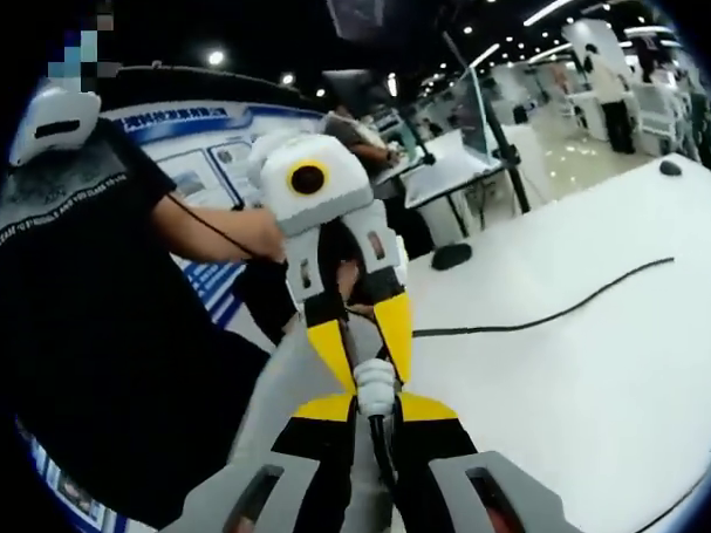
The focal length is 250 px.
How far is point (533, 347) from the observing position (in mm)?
260

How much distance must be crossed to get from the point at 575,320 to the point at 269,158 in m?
0.41

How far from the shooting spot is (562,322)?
25.5cm

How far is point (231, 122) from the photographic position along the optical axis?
1986 mm

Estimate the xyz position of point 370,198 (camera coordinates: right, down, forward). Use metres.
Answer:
(0.011, -0.051, 0.181)

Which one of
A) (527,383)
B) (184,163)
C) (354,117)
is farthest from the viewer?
(184,163)

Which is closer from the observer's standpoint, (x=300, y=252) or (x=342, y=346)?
(x=342, y=346)

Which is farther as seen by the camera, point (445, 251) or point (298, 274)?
point (445, 251)

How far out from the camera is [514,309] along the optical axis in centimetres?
33.1

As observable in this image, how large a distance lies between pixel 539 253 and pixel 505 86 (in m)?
5.50

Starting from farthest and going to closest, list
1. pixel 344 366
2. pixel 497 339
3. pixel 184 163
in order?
pixel 184 163, pixel 497 339, pixel 344 366

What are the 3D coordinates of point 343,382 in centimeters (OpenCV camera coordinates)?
(-0.7, 6.3, 12.4)

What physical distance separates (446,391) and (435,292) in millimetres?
232

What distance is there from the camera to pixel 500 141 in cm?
55.1

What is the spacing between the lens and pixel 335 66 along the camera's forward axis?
303.8cm

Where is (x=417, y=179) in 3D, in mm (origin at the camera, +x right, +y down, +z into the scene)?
(204, -290, 772)

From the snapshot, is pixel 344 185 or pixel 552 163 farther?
pixel 552 163

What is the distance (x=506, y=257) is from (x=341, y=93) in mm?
1179

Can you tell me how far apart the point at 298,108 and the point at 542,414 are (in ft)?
14.96

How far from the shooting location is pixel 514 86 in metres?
3.28

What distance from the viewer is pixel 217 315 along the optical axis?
1.40 m

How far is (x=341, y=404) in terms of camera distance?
89 mm

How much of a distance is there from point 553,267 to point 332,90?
4.158 feet
